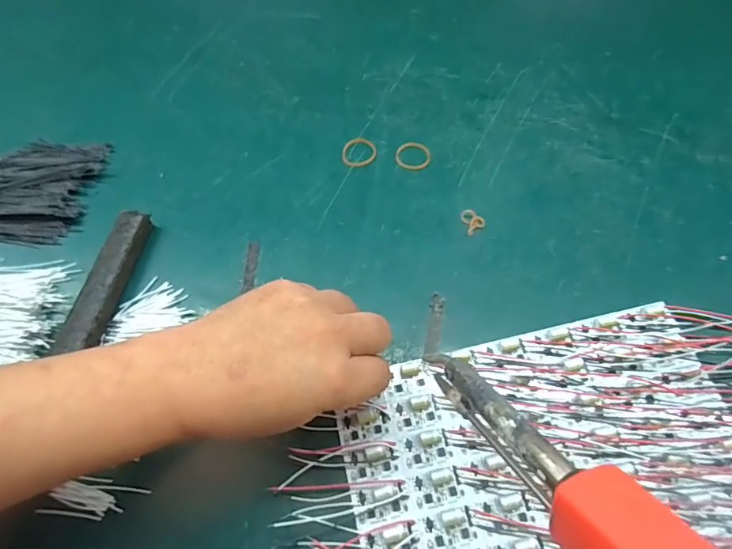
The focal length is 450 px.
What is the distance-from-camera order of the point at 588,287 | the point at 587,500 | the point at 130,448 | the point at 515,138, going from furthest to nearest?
the point at 515,138 > the point at 588,287 > the point at 130,448 > the point at 587,500

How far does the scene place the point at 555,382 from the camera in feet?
0.975

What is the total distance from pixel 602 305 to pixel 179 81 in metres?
0.436

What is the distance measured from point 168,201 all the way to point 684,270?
410 mm

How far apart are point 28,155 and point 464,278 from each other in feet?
1.295

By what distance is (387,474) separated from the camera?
0.278 meters

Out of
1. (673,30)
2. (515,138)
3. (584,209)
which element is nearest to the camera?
(584,209)

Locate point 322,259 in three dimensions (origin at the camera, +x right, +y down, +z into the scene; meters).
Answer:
(-0.034, -0.011, 0.350)

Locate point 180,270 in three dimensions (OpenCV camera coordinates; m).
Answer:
(-0.143, -0.003, 0.350)

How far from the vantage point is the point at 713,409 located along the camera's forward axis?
11.42 inches

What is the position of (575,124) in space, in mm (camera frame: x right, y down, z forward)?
(190, -136, 412)

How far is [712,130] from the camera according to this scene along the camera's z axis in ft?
1.324

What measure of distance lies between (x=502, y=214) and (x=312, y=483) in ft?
0.800

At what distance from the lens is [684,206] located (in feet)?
1.193

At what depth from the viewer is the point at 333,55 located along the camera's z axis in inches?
18.23

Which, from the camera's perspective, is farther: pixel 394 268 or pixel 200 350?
pixel 394 268

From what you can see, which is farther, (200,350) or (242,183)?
(242,183)

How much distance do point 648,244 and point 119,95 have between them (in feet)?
1.601

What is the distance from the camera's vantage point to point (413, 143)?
399mm

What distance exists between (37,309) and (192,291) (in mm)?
110

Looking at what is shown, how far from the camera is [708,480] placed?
26.6cm

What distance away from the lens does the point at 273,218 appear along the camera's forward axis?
0.370m

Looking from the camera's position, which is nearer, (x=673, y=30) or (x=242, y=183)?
(x=242, y=183)
